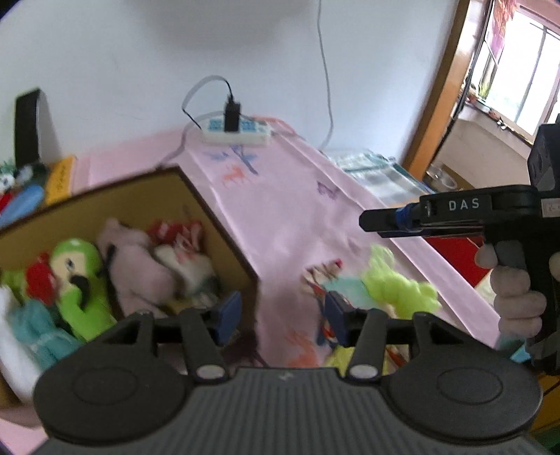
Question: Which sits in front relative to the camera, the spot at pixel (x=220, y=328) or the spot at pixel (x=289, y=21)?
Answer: the spot at pixel (x=220, y=328)

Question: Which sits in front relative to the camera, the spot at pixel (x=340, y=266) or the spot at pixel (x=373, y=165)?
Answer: the spot at pixel (x=340, y=266)

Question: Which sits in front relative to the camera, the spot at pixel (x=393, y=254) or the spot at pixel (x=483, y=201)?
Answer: the spot at pixel (x=483, y=201)

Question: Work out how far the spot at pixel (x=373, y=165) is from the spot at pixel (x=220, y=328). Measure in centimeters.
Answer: 91.9 centimetres

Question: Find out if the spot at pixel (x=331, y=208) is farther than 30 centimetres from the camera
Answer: yep

